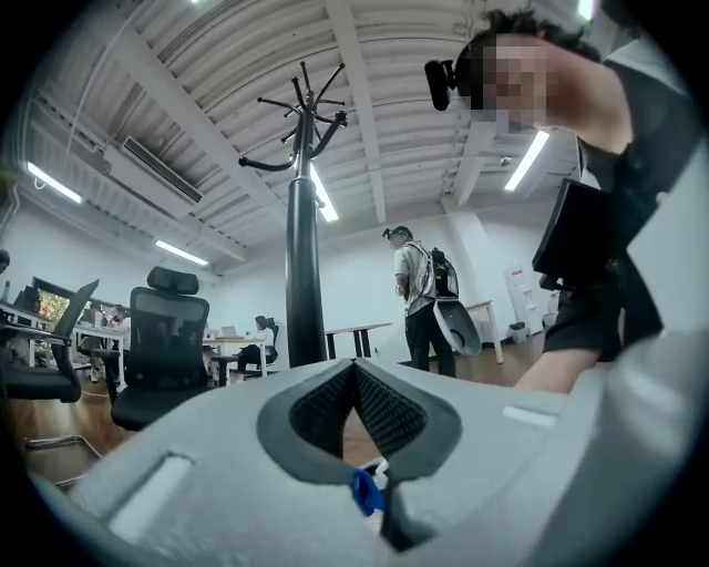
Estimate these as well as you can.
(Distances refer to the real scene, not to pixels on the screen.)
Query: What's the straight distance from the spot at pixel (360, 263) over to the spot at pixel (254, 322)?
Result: 2.74 metres.
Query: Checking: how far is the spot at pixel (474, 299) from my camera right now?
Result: 2.67 metres.
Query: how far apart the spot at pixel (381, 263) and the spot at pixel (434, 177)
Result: 1.92 metres.
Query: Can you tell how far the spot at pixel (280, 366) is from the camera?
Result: 3.02 metres.
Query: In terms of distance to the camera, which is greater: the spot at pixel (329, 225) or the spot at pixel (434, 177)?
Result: The spot at pixel (329, 225).
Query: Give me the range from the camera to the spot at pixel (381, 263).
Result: 3.17 metres.
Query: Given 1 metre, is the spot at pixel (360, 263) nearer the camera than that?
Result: No.
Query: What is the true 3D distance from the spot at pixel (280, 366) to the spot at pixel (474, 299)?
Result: 3.98 metres.
